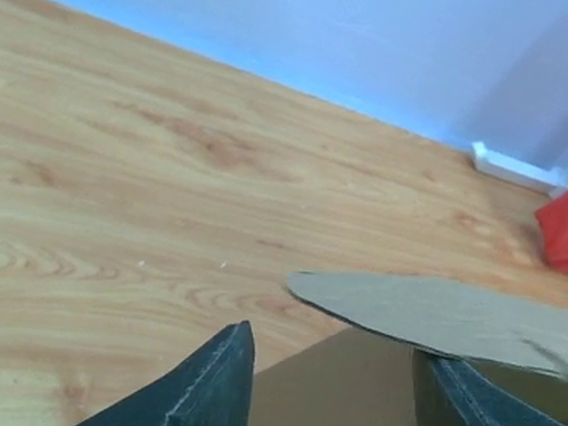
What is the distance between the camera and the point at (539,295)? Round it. 66 centimeters
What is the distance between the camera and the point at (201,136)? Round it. 57 centimeters
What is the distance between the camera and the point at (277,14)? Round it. 67 centimeters
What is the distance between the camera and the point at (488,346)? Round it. 14 centimeters
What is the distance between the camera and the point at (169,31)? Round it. 66 centimeters
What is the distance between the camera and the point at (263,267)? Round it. 49 centimeters
